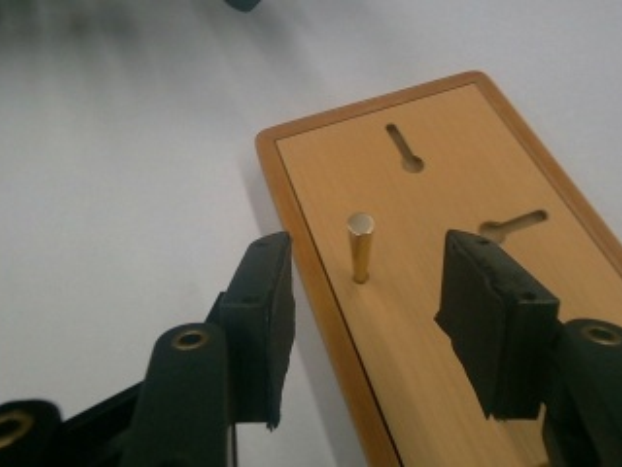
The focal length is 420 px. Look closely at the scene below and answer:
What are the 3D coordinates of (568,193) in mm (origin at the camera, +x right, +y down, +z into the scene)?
(118, -18, 187)

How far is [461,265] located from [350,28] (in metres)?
0.22

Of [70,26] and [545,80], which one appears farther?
[70,26]

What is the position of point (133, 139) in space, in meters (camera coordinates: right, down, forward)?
(-0.094, -0.050, 0.229)

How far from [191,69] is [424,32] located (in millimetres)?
144

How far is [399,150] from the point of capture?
0.673 feet

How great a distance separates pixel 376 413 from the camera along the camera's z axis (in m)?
0.15

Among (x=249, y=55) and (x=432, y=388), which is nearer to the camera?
(x=432, y=388)

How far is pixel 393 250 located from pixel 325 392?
0.07 metres

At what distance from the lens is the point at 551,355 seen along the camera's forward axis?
0.07 metres

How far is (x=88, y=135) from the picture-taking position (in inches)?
9.13

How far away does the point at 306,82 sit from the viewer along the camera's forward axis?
0.24m

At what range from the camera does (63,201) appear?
0.21 meters

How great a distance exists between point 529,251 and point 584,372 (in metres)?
0.13

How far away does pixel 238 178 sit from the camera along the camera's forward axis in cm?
21.4

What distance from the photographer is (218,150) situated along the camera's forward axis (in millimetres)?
222

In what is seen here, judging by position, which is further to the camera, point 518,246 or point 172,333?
point 518,246

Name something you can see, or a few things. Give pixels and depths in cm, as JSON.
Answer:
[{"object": "board", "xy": [422, 232], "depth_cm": 18.6}, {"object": "small brass peg", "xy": [360, 250], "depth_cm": 15.2}]
